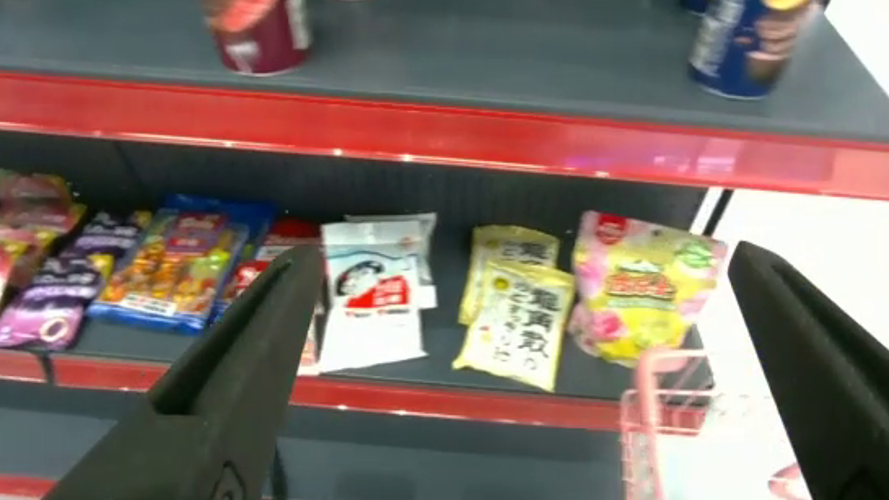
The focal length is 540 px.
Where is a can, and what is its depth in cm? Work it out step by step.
Pixel: (258, 17)
Edges: (210, 30), (310, 30)
Apparent span = 310 - 210 = 100 px
Real span: about 6.6 cm
Distance from the camera = focal length * real span / apparent span = 540 * 6.6 / 100 = 35.6 cm
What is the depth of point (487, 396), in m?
0.711
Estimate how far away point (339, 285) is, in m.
0.748
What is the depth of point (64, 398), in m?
1.070
